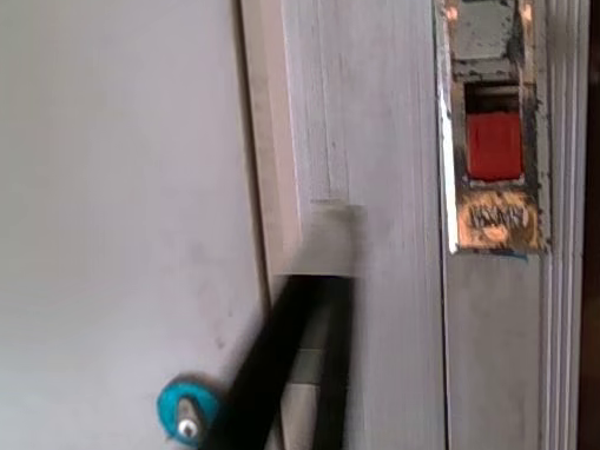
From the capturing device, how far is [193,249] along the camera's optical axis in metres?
0.463

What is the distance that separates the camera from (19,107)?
0.482 m

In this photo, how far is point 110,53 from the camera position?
452 millimetres

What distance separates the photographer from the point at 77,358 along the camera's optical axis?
51.3 centimetres

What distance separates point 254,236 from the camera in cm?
44.9

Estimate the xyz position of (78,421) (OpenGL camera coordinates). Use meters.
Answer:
(-0.144, -0.130, -0.526)

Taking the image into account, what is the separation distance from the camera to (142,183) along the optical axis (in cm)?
46.5

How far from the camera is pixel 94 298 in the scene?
0.498m

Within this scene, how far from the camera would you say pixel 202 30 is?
0.428 m

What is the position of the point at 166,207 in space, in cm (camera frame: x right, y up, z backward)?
(-7.6, 0.9, -46.3)

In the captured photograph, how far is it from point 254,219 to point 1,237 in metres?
0.171

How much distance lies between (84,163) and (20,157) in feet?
0.142

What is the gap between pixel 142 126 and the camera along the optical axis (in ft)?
1.497

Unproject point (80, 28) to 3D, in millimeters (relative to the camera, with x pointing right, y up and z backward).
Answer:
(-120, 109, -455)
